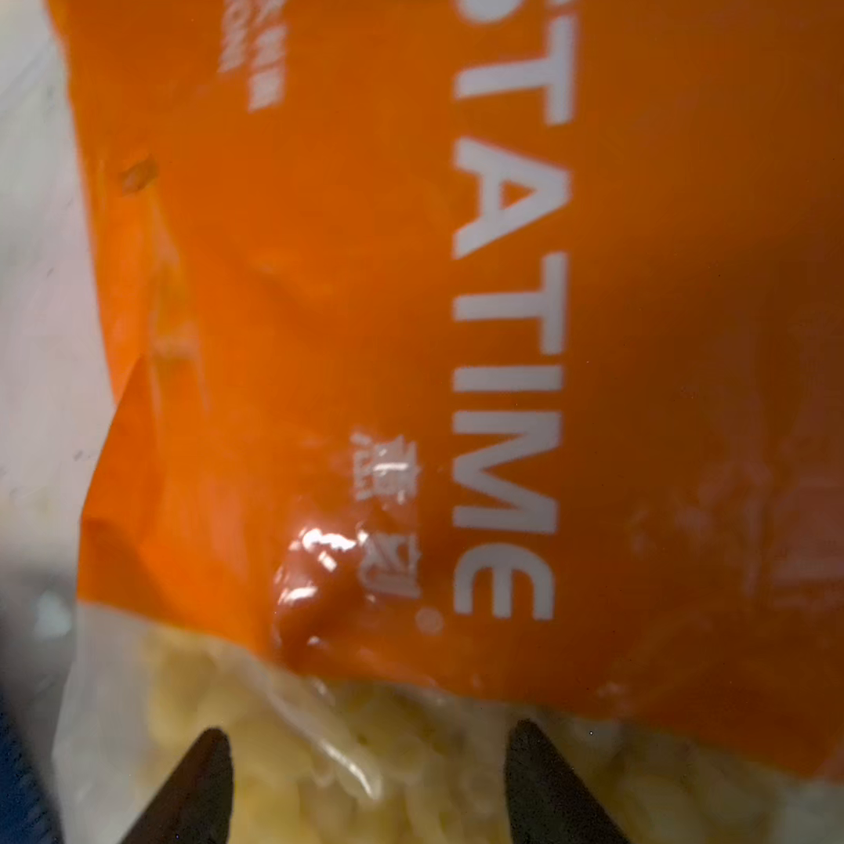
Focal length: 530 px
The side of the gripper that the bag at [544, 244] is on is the right.
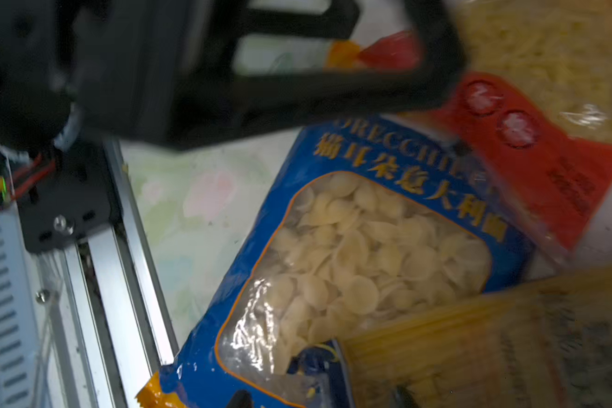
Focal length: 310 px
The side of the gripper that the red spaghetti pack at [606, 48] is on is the right.
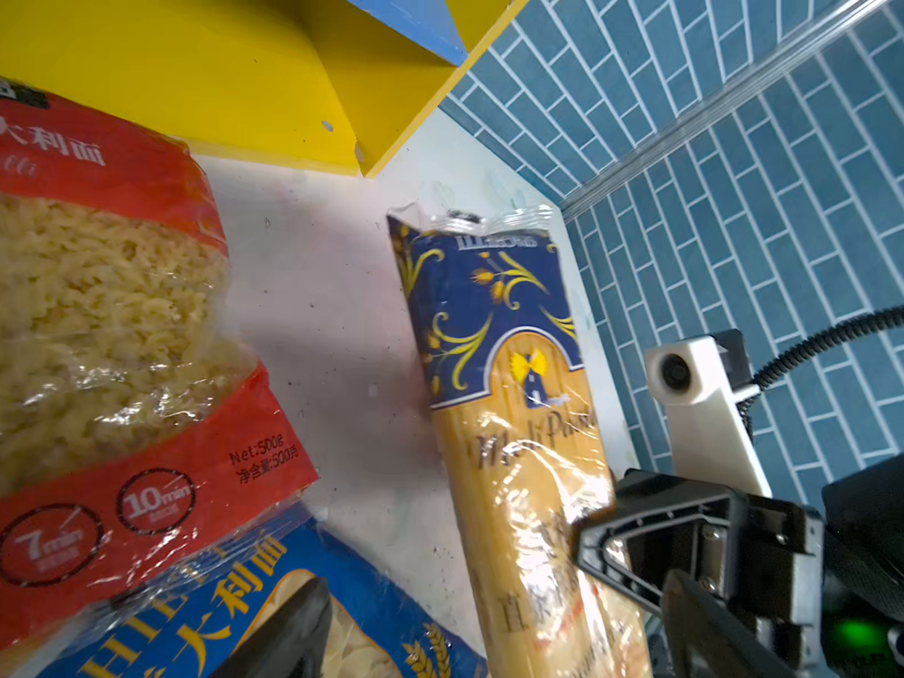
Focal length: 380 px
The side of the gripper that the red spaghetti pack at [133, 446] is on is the left.
